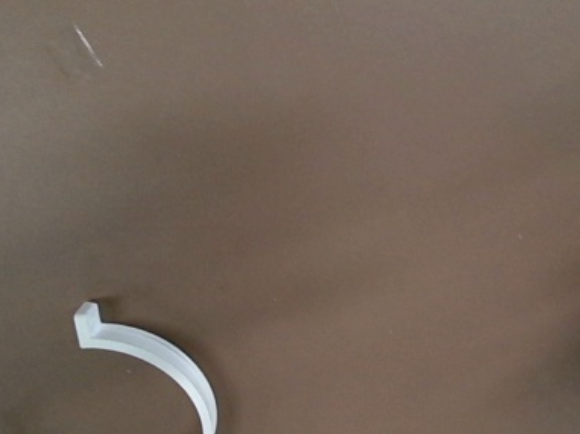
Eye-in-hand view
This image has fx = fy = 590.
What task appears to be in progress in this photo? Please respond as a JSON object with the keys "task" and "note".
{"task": null, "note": "No task is clearly under way; a curved white object is simply visible against a plain brown surface."}

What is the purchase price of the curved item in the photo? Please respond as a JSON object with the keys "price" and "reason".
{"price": null, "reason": "The price cannot be determined from the photo."}

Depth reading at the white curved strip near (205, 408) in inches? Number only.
17.2

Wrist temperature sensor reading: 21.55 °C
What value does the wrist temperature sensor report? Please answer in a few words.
21.55 °C

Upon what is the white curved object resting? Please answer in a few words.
On a plain brown surface.

